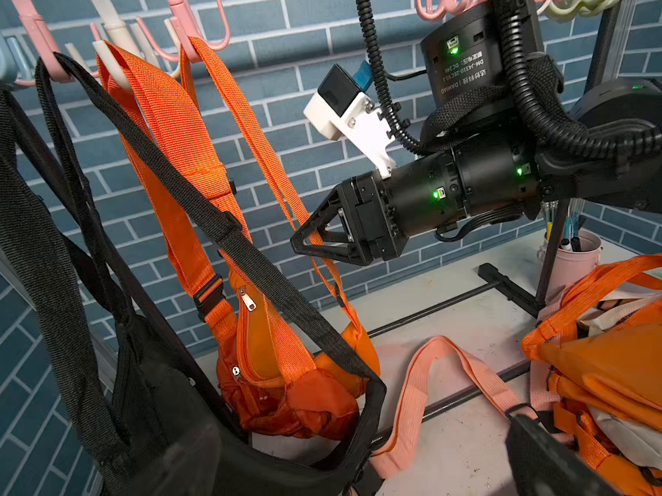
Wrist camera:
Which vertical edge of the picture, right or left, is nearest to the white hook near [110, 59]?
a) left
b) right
a)
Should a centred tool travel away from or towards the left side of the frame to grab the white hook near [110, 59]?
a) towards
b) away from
a)
